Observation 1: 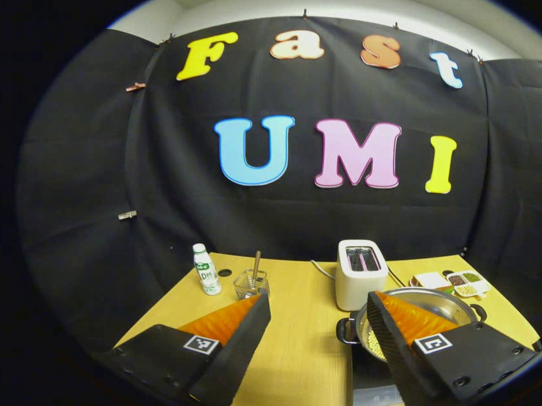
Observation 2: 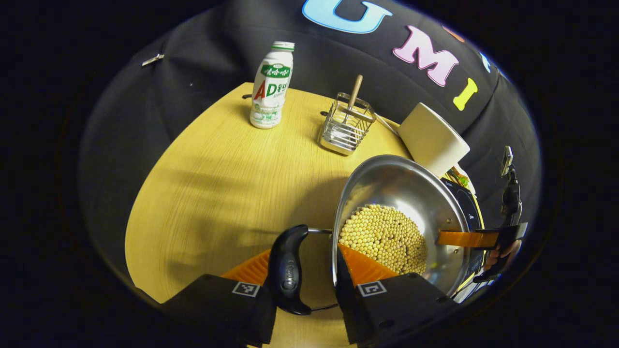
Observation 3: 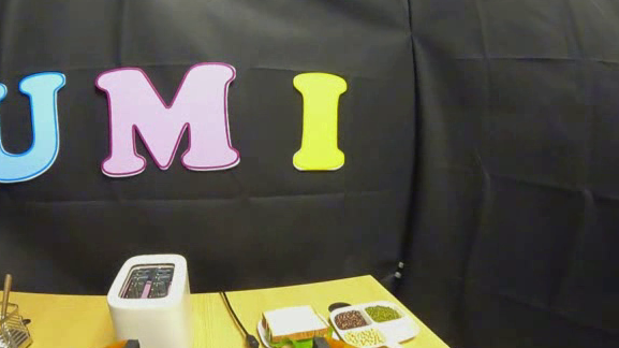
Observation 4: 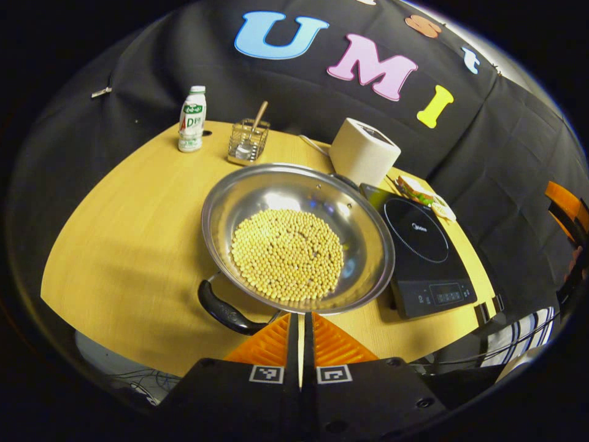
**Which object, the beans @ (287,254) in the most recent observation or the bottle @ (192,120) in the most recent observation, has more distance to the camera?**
The bottle

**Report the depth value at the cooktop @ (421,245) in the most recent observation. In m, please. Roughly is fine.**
0.34 meters

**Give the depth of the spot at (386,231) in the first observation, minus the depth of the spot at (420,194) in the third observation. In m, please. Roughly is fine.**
-0.33 meters

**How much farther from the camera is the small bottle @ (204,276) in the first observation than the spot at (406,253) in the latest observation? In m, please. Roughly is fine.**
0.29 meters

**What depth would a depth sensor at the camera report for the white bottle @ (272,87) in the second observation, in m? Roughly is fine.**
0.21 meters

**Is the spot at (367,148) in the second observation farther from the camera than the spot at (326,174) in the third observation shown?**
No

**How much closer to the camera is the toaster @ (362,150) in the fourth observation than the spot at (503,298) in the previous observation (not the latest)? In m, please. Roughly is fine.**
0.43 meters

